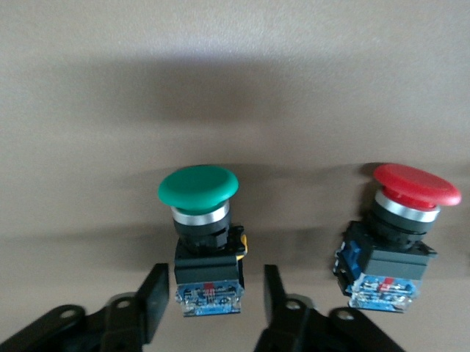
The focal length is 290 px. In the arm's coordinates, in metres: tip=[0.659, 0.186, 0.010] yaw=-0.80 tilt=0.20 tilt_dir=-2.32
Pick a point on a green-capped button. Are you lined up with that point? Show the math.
Green-capped button: at (199, 185)
Where the gripper would land: (218, 280)
Gap right in the image ≈ -0.007 m
Gap up in the image ≈ 0.061 m
Image right, in the arm's axes = (cos(yaw), sin(yaw)) = (cos(-0.80), sin(-0.80)) = (0.697, -0.717)
Image up, in the arm's axes = (-sin(yaw), cos(yaw)) = (0.717, 0.697)
Move = gap right × image right + gap up × image up = -0.007 × (0.697, -0.717) + 0.061 × (0.717, 0.697) = (0.039, 0.048) m
New position = tip + move = (0.659, 0.186) + (0.039, 0.048) = (0.698, 0.234) m
Length of the move = √(0.039² + 0.048²) = 0.062 m
Lined up (within 0.02 m)? 0.062 ≥ 0.02, so no
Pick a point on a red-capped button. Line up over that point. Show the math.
Red-capped button: at (407, 235)
Where the gripper would land: (218, 280)
Gap right in the image ≈ 0.097 m
Gap up in the image ≈ 0.035 m
Image right, in the arm's axes = (cos(yaw), sin(yaw)) = (cos(-0.80), sin(-0.80)) = (0.697, -0.717)
Image up, in the arm's axes = (-sin(yaw), cos(yaw)) = (0.717, 0.697)
Move = gap right × image right + gap up × image up = 0.097 × (0.697, -0.717) + 0.035 × (0.717, 0.697) = (0.093, -0.045) m
New position = tip + move = (0.659, 0.186) + (0.093, -0.045) = (0.752, 0.141) m
Length of the move = √(0.093² + (-0.045)²) = 0.103 m
Lined up already (within 0.02 m)? 0.103 ≥ 0.02, so no
